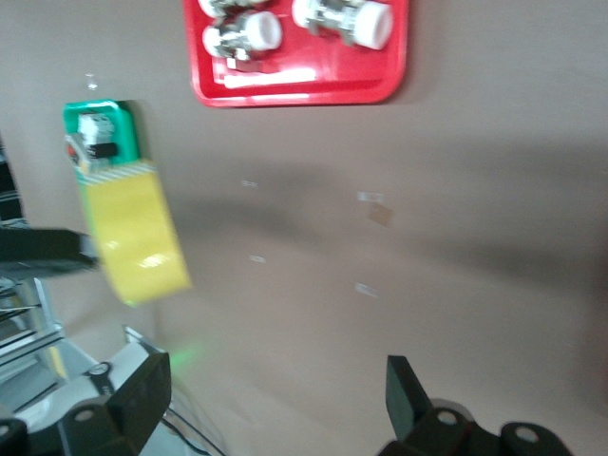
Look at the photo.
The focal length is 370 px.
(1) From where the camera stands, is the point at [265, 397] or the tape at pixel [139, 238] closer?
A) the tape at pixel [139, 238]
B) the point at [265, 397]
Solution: A
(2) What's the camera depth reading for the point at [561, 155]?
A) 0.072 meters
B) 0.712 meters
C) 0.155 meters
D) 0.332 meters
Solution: D
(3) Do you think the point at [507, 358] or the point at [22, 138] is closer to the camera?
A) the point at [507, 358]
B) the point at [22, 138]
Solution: A
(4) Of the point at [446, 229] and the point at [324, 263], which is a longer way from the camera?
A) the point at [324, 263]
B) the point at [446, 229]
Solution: A
